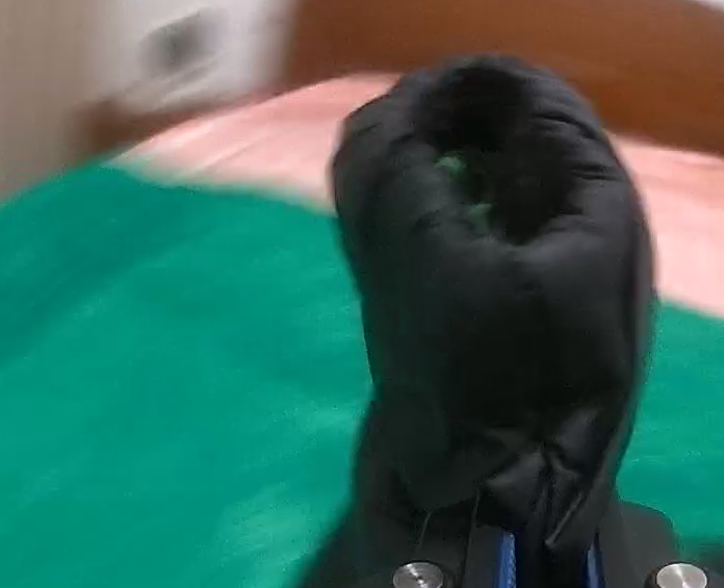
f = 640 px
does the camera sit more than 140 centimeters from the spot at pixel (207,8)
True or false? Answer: True.
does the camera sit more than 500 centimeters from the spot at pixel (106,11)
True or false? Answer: False.
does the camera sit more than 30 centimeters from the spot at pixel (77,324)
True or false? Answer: True.
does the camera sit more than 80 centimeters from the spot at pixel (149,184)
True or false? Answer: True.
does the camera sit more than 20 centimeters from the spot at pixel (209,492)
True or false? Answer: True.
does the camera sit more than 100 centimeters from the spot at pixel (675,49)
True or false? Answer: True.
